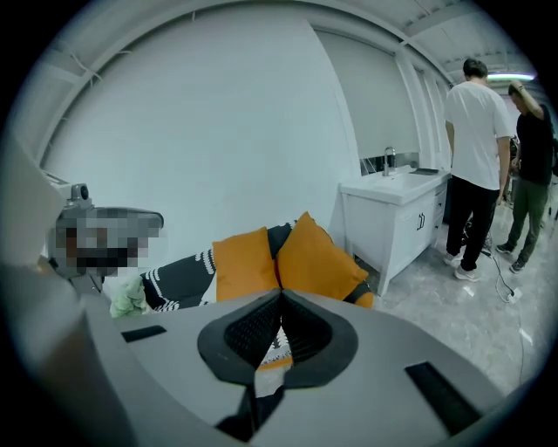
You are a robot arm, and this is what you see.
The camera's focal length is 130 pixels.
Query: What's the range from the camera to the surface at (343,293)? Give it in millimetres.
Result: 386mm
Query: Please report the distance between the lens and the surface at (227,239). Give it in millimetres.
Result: 813mm
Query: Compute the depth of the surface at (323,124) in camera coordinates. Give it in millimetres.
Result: 788mm
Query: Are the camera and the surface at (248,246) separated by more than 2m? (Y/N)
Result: N
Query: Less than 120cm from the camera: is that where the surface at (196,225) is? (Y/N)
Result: Y
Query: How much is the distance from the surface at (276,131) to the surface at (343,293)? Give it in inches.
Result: 37.2in
